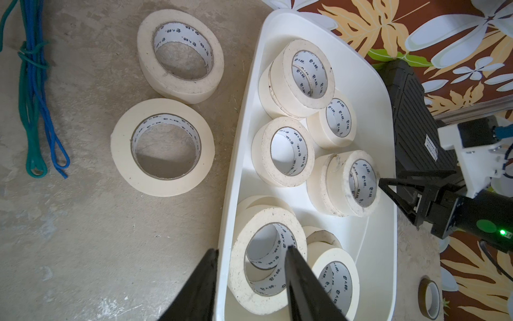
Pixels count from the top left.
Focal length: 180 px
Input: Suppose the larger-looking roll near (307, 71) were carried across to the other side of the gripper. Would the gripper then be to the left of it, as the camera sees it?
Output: No
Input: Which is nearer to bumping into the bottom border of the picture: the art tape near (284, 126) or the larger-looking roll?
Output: The art tape
